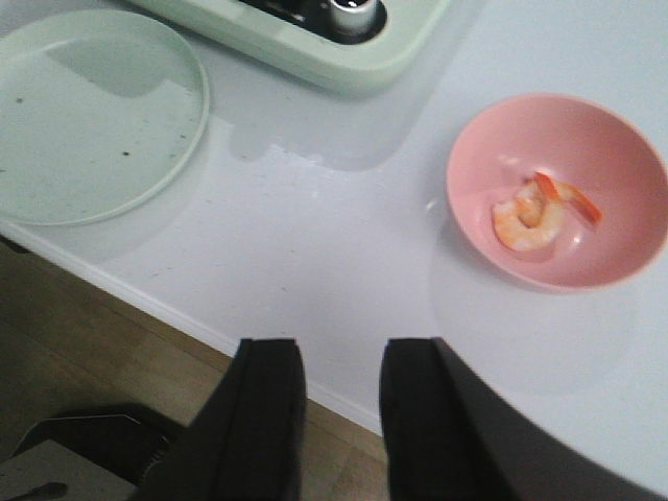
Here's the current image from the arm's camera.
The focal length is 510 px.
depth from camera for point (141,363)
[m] 1.121 m
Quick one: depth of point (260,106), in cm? 39.5 cm
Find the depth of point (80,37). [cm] 41.1 cm
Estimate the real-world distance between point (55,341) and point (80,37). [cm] 91.9 cm
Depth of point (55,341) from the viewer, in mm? 1139 mm
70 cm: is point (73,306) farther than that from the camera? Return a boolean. True
